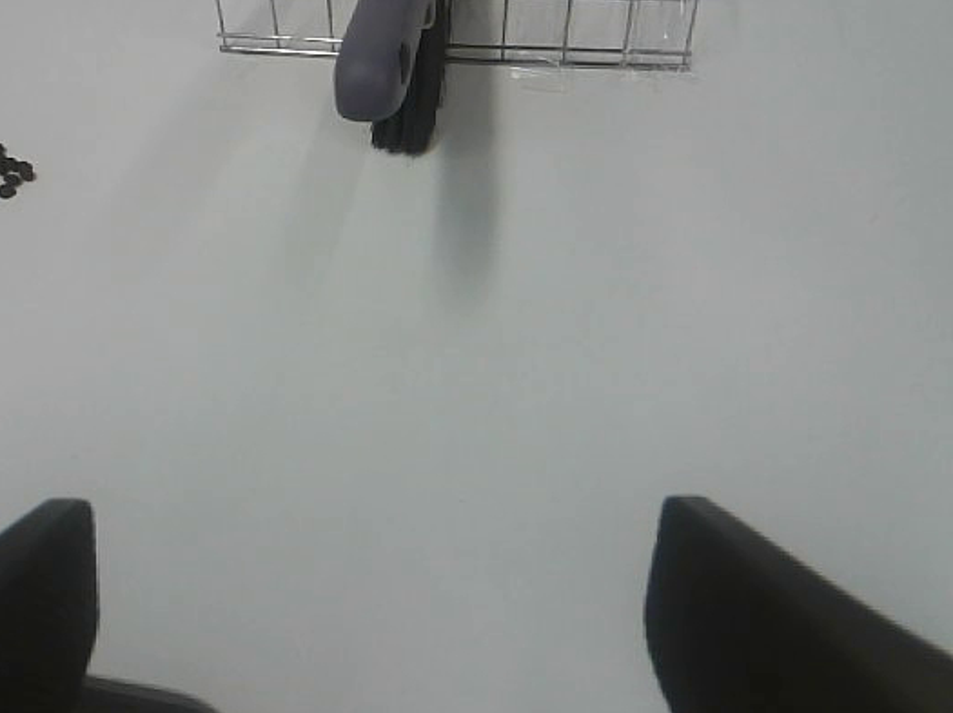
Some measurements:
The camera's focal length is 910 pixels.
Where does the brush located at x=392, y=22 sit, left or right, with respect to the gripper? From what I can see, right.
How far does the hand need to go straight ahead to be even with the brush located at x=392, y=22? 281 mm.
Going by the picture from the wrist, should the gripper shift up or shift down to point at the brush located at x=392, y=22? Nudge it up.
